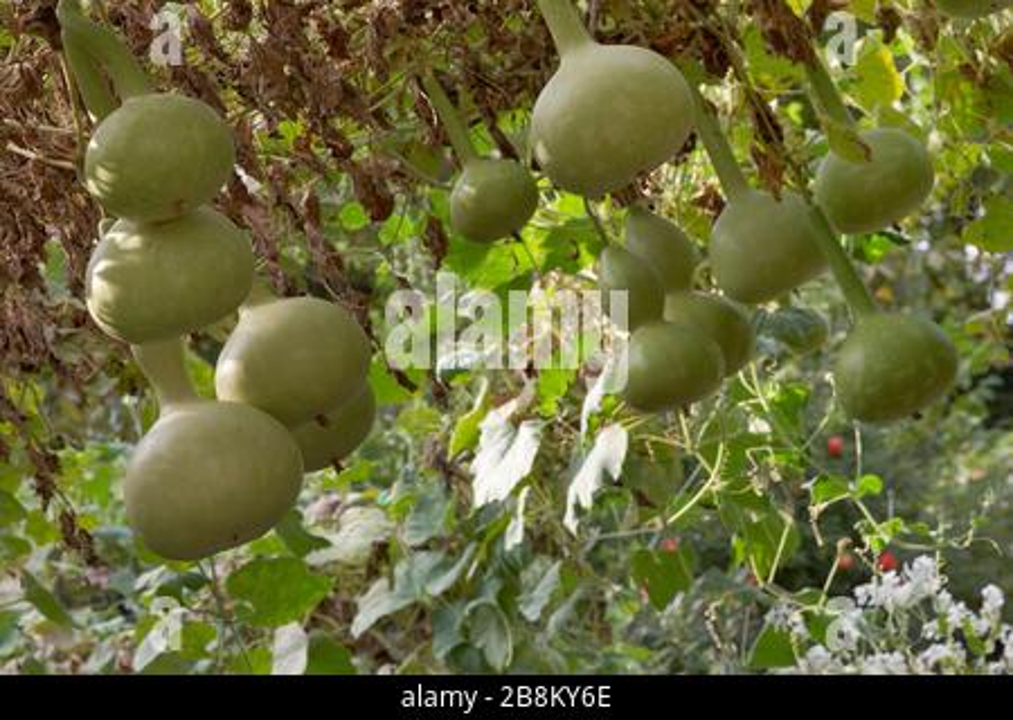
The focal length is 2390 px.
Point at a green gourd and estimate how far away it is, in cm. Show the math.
Pixel: (205, 466)
Endpoints: (158, 343), (235, 545)
Size in the image = sqrt((235 - 158)^2 + (545 - 343)^2) = 216 px
Actual size: about 19.0 cm
Distance = focal length * actual size / size in the image = 2390 * 19.0 / 216 = 210.2 cm
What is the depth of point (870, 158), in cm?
226.3
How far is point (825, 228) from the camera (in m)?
2.27
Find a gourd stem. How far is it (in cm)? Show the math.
Pixel: (719, 149)
Endpoints: (692, 86), (739, 196)
Size in the image = sqrt((739 - 692)^2 + (196 - 86)^2) = 120 px
Actual size: about 11.8 cm
Distance = focal length * actual size / size in the image = 2390 * 11.8 / 120 = 235.0 cm
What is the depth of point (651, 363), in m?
2.30
